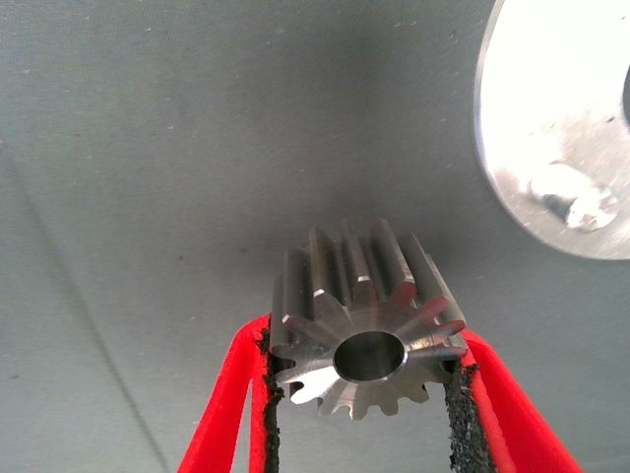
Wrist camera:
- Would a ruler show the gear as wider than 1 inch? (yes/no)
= yes
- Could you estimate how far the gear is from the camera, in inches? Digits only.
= 3
